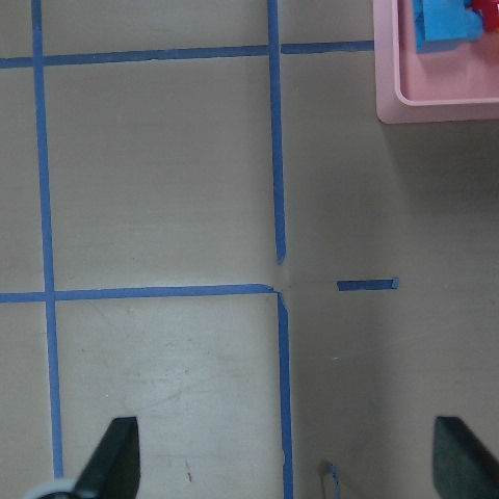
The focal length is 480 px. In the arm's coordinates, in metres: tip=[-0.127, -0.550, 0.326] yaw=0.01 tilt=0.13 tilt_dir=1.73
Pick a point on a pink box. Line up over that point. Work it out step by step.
Pink box: pixel (465, 82)
Spot straight below the gripper: (274, 310)
Offset right in the picture ≈ 0.194 m
Offset up in the picture ≈ 0.223 m
Picture right, in the arm's axes = (cos(yaw), sin(yaw)) = (cos(0.01), sin(0.01)) = (1.000, 0.010)
Picture up, in the arm's axes = (-sin(yaw), cos(yaw)) = (-0.010, 1.000)
Move = offset right × picture right + offset up × picture up = 0.194 × (1.000, 0.010) + 0.223 × (-0.010, 1.000) = (0.192, 0.225) m
New position = tip + move = (-0.127, -0.550) + (0.192, 0.225) = (0.065, -0.325) m
Length of the move = √(0.192² + 0.225²) = 0.296 m
Lined up before the move (within 0.02 m)? 0.296 ≥ 0.02, so no
